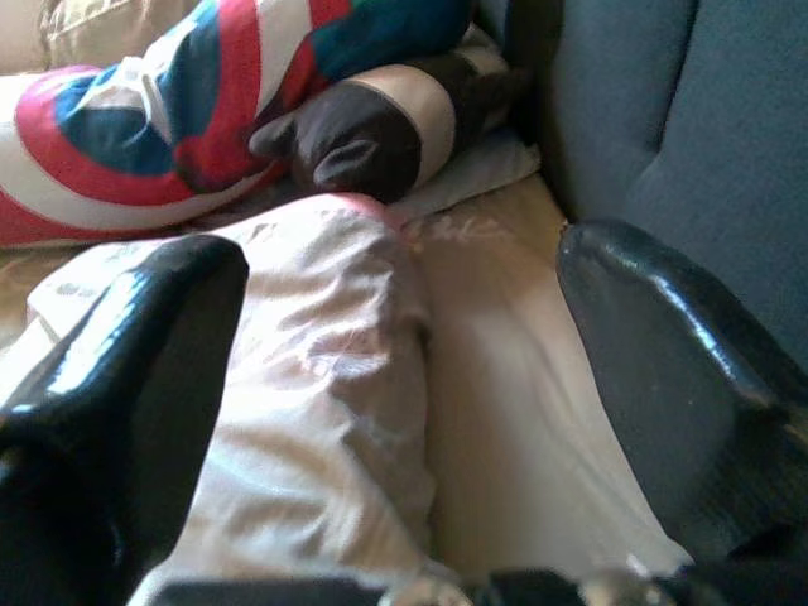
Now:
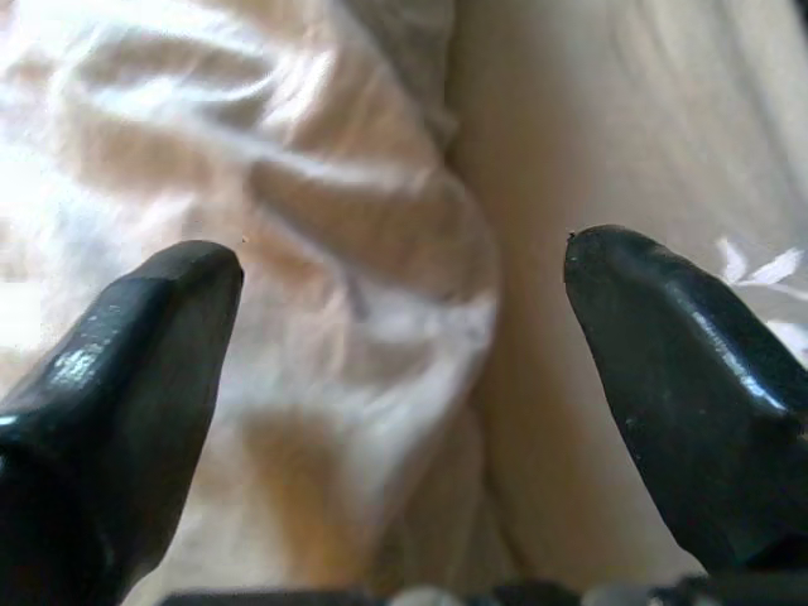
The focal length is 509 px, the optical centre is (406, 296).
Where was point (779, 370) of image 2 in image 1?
on the gripper
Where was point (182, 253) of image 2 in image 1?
on the gripper
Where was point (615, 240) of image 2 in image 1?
on the gripper
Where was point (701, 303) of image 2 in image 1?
on the gripper
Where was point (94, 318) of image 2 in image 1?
on the gripper
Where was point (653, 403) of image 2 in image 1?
on the gripper
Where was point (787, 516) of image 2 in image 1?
on the gripper
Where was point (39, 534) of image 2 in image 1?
on the gripper
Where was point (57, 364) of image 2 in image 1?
on the gripper
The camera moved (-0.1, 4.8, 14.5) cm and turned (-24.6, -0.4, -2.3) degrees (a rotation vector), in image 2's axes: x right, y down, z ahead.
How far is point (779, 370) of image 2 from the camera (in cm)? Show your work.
In image 1: it moves with the camera, so can't triangulate
Estimated depth ≈ 5.8 cm
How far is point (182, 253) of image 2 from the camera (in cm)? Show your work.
In image 1: it moves with the camera, so can't triangulate
Estimated depth ≈ 8.3 cm
